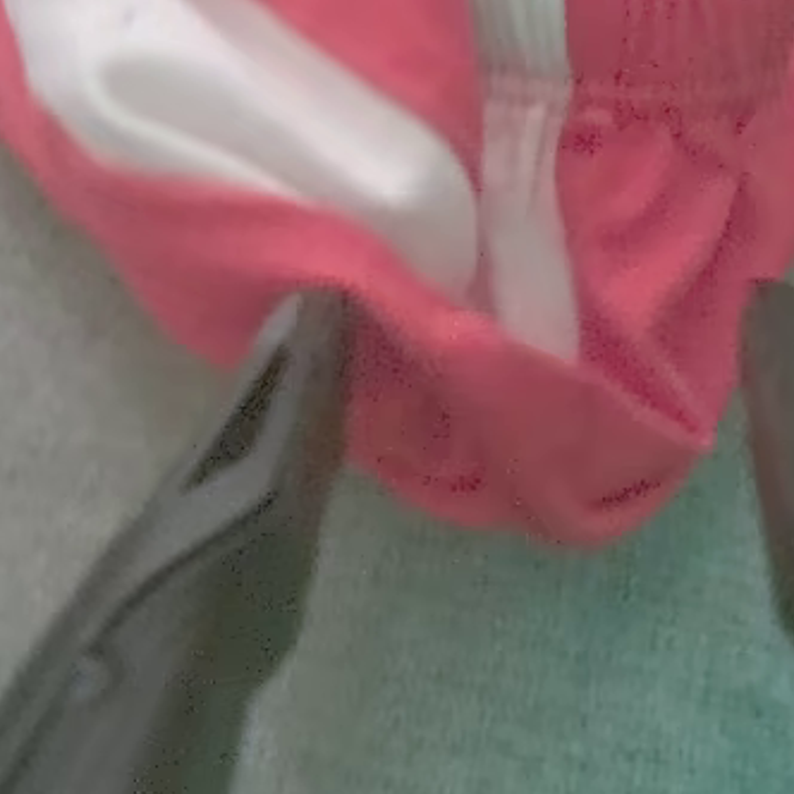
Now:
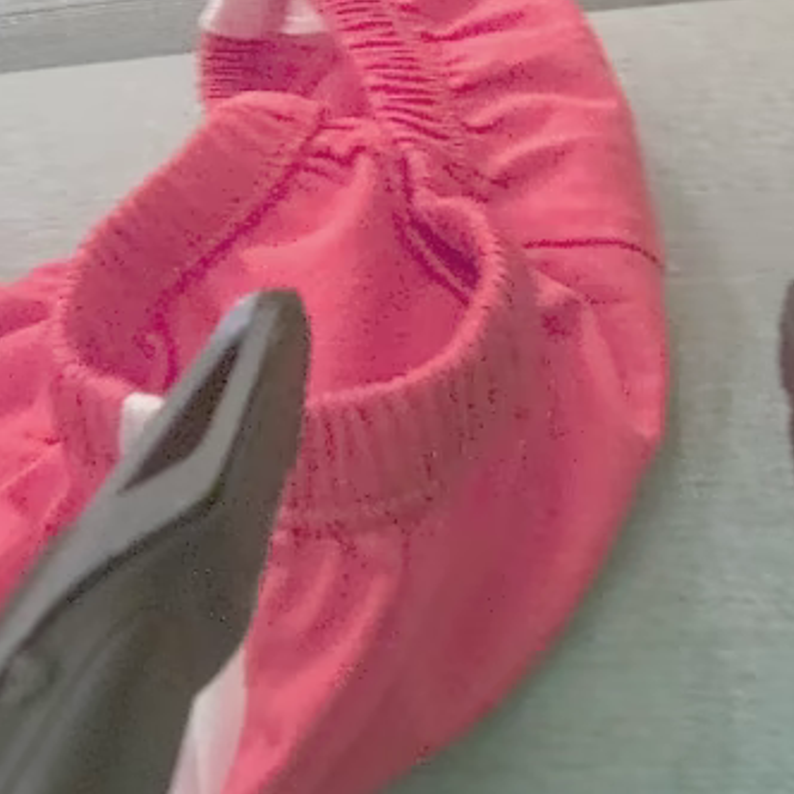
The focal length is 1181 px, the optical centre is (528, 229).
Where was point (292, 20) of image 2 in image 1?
out of view
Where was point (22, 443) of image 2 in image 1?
out of view
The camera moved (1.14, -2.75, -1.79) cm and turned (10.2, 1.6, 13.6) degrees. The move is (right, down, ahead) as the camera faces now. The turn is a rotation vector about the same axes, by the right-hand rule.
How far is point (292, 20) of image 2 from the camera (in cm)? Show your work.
Same point in image 1: out of view, so can't triangulate
Estimated depth ≈ 25.4 cm
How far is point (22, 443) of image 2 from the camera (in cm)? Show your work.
Same point in image 1: out of view, so can't triangulate
Estimated depth ≈ 19.4 cm
